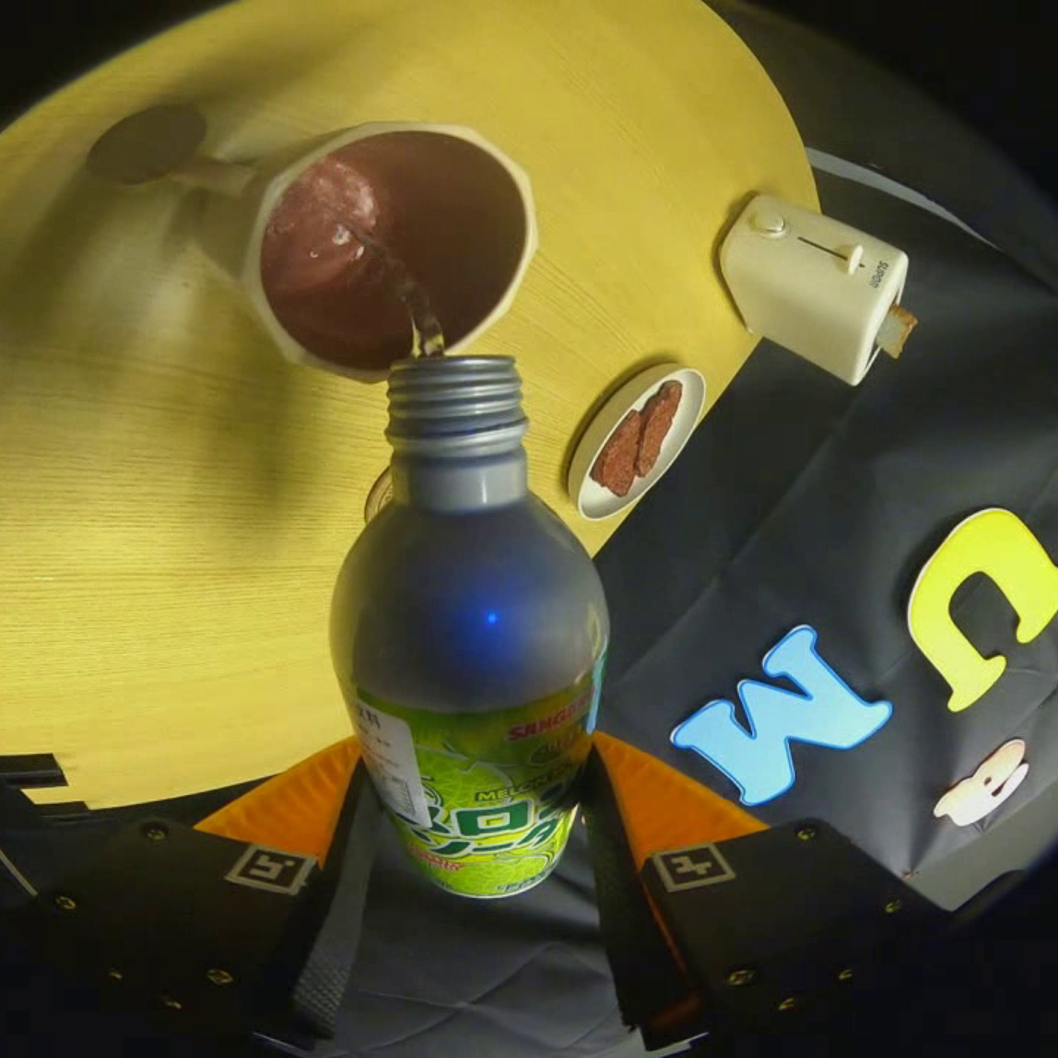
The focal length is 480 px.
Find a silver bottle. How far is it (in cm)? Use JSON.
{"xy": [469, 589], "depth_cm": 8.5}
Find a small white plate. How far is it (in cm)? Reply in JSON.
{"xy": [597, 500], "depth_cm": 51.6}
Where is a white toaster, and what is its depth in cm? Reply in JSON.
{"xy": [813, 287], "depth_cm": 28.0}
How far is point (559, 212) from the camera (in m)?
0.237
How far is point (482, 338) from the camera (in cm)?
28.7
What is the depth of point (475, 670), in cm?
8.4
